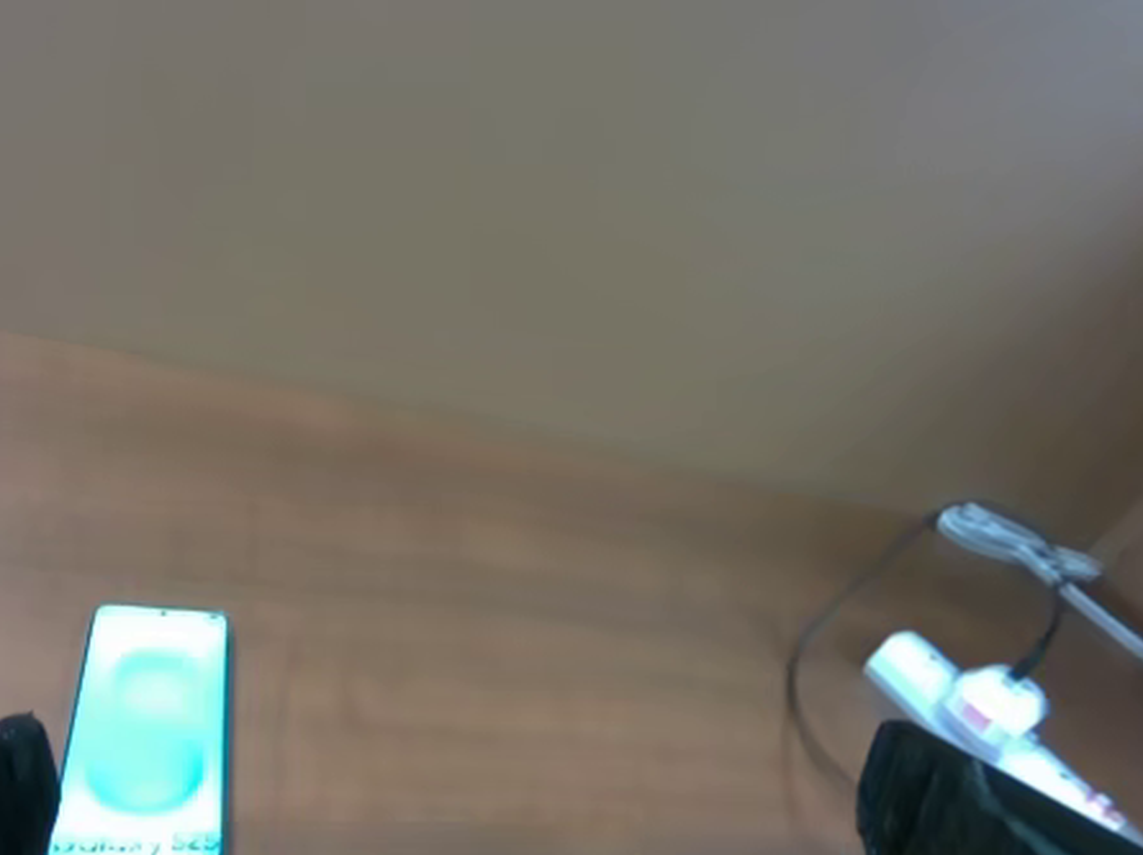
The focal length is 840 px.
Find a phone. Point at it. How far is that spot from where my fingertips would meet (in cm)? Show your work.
Where the fingertips would meet: pixel (463, 759), depth ≈ 9.5 cm
Phone: pixel (142, 781), depth ≈ 35.2 cm
Ahead = object depth - fingertip depth = 35.2 - 9.5 = 25.7 cm
Right of the fingertips ≈ -13.9 cm
Down from the fingertips ≈ 10.1 cm
Straight-line distance = √(ahead² + right² + down²) = √(25.7² + (-13.9)² + 10.1²) = 30.9 cm
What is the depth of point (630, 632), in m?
0.56
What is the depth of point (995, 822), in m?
0.07
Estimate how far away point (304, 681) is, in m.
0.43
